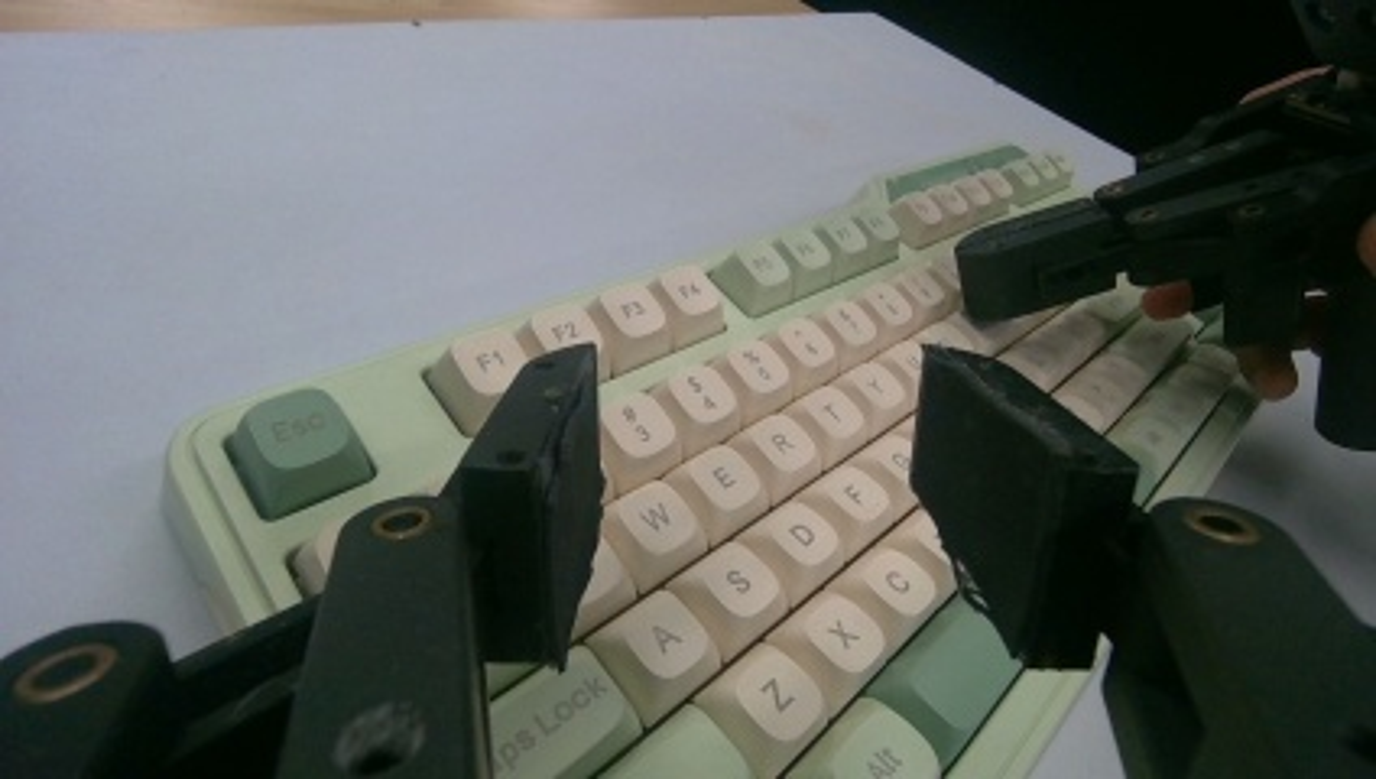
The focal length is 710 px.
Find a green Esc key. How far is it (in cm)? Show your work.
Pixel: (300, 452)
Endpoints: (237, 473), (351, 426)
Apparent span = √((351 - 237)² + (473 - 426)²) = 123 px
Physical span ≈ 2.1 cm
Distance from the camera = focal length · physical span / apparent span = 710 · 2.1 / 123 = 12.1 cm
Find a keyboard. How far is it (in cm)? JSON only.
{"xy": [786, 657], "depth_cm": 12.3}
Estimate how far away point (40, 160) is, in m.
0.207
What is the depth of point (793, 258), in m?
0.202
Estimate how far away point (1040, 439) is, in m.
0.074
